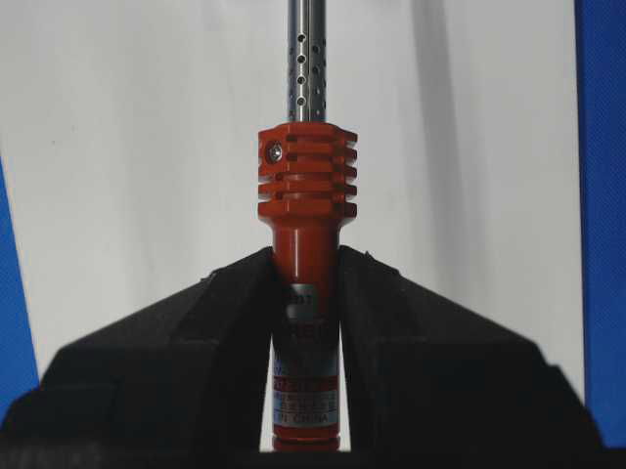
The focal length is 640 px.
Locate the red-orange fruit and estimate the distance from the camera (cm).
No red-orange fruit in view.
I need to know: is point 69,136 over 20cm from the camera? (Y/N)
Y.
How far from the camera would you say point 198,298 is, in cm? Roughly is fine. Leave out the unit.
11
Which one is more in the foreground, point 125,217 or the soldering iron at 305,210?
soldering iron at 305,210
